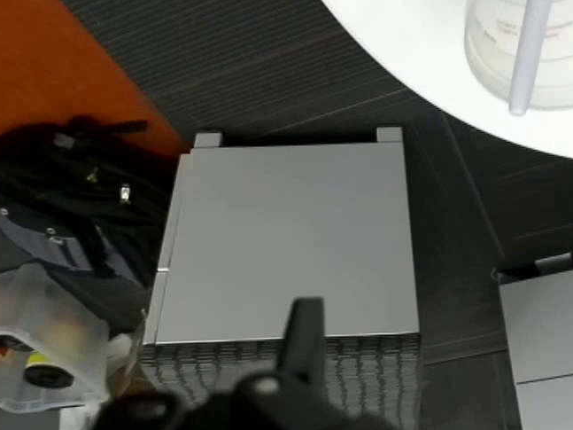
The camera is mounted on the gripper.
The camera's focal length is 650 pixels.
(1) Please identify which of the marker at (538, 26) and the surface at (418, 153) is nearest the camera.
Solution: Pretty sure it's the marker at (538, 26).
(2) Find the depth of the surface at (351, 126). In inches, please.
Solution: Somewhere near 56.2 in.
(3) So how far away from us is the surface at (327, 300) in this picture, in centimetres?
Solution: Depth: 111.6 cm.
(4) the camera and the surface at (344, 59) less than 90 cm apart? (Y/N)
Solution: N
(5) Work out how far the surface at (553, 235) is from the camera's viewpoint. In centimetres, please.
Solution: Depth: 164.9 cm.
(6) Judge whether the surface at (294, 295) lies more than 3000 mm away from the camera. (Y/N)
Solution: N
